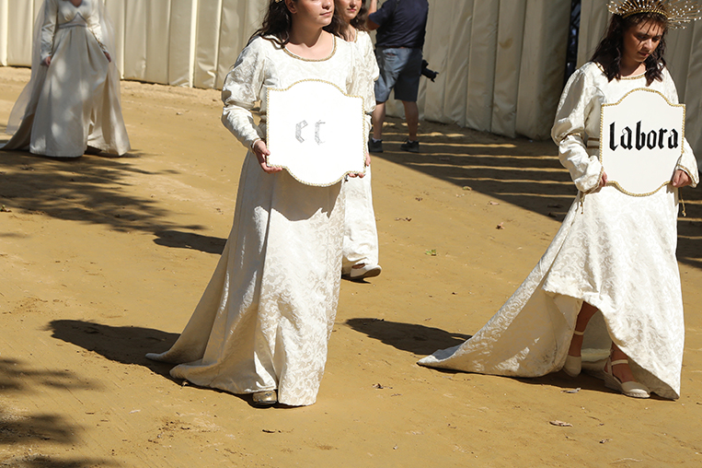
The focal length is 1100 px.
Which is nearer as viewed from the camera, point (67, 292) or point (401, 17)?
point (67, 292)

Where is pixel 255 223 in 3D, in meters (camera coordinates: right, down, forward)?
(-0.47, -0.05, 5.38)

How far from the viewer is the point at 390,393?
19.0 ft

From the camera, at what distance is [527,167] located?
45.9ft

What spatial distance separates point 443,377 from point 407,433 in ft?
3.19

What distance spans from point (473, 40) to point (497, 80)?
76 cm

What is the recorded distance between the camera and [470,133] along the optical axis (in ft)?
54.3

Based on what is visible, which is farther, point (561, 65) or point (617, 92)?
point (561, 65)

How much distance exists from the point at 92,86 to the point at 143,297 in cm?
560

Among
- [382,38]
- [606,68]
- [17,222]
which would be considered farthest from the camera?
[382,38]

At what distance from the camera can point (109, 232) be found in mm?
9031

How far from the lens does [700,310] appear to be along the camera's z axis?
806 cm

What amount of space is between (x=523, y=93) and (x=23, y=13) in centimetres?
1003

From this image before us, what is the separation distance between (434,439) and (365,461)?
46 cm

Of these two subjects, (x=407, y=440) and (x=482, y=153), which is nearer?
(x=407, y=440)

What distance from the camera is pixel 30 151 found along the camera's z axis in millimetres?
12348

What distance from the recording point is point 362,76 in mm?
6113

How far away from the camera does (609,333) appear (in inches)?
235

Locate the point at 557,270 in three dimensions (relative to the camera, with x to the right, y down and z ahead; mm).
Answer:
(1085, 190, 5891)

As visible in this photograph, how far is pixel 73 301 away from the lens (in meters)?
7.01

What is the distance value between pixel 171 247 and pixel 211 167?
3914 millimetres

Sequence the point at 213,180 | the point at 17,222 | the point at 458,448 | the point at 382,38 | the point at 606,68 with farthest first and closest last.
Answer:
the point at 382,38
the point at 213,180
the point at 17,222
the point at 606,68
the point at 458,448

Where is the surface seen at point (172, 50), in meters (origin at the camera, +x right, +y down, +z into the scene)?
(-3.28, -3.37, 19.94)
